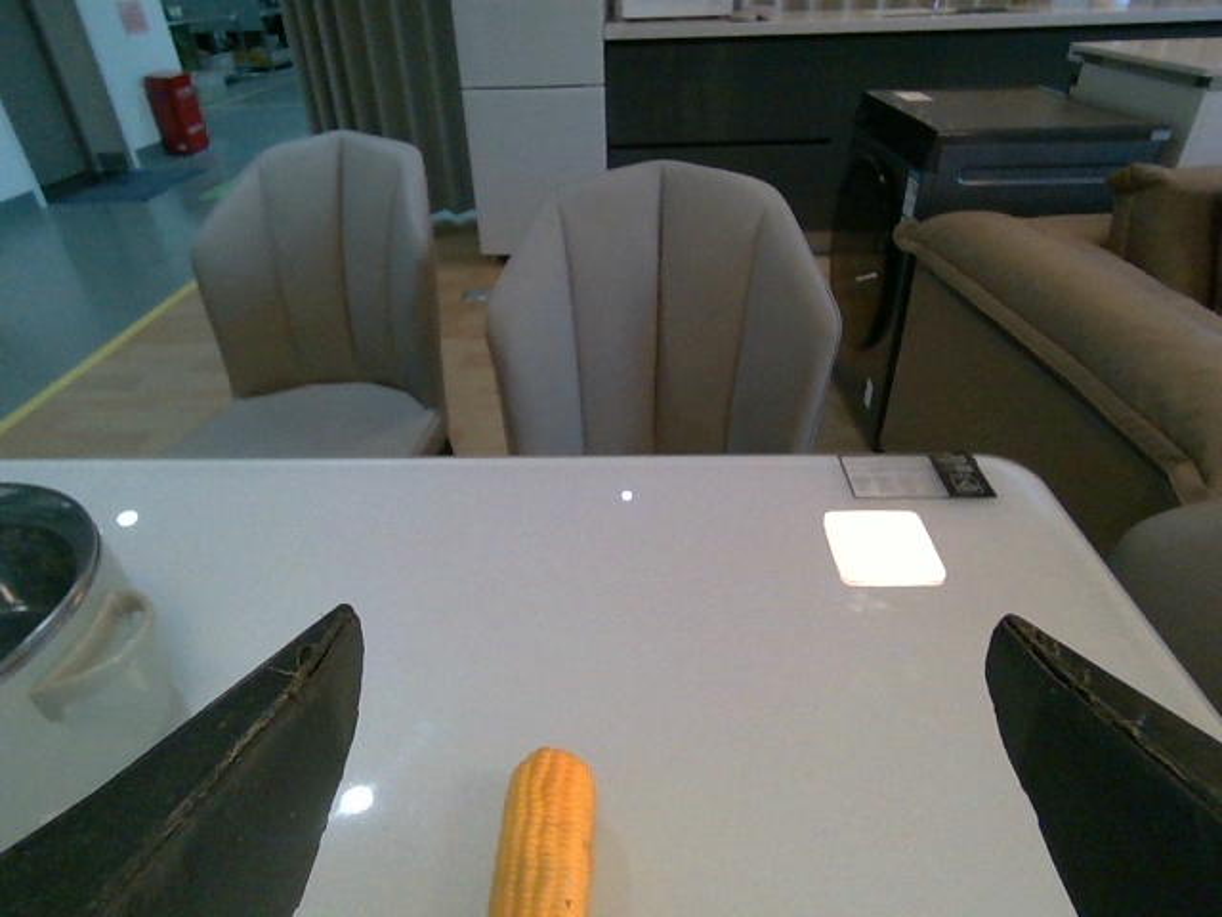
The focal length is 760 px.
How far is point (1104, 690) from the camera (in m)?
0.083
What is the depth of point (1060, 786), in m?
0.085
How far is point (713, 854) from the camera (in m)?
0.418
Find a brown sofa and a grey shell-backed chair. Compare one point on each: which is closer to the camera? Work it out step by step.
Brown sofa: at (1032, 289), depth: about 124.5 cm
Grey shell-backed chair: at (659, 318), depth: about 108.7 cm
Comparison: 108.7 < 124.5
Answer: grey shell-backed chair
